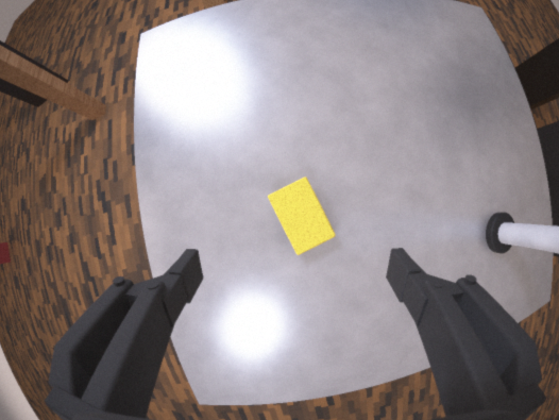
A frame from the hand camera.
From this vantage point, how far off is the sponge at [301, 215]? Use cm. Somewhere near 39.4 centimeters.
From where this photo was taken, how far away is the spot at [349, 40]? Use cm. The camera is 41.6 centimeters from the spot at [349, 40].
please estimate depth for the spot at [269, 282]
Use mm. 421 millimeters or so.
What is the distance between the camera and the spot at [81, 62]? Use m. I'd estimate 1.374 meters.
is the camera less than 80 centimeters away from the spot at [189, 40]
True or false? true
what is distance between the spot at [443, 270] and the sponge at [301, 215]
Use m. Approximately 0.303 meters.
